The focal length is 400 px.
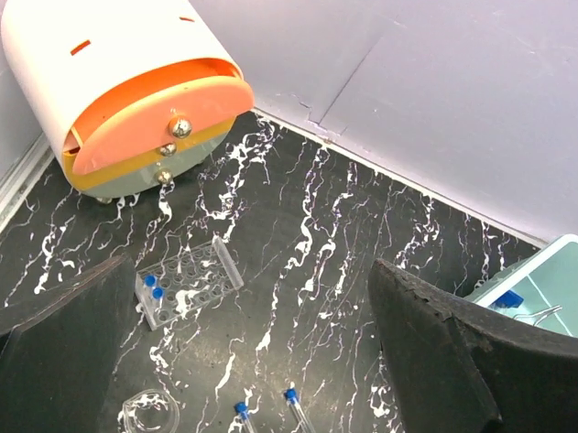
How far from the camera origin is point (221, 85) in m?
0.393

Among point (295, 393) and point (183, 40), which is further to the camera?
point (295, 393)

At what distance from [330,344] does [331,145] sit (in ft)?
1.127

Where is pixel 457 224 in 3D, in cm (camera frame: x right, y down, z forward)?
(30.5, 1.5, 74.5)

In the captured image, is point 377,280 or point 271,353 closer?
point 377,280

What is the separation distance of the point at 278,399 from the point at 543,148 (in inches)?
21.40

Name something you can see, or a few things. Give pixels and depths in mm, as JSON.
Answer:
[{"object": "white-and-orange drum", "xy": [130, 87], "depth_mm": 353}]

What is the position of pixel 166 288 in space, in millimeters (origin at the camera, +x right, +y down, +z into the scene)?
(-168, 99, 529)

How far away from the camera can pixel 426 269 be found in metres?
0.686

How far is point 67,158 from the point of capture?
1.250 feet

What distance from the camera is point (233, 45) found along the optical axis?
2.024ft

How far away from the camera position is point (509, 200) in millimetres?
748

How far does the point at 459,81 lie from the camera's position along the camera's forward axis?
0.574 meters

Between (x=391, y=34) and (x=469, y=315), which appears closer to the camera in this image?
(x=469, y=315)

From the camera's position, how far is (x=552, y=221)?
767 millimetres

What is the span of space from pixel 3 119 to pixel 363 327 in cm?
58.0

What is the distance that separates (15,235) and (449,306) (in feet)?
1.834

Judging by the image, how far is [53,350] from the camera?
87mm
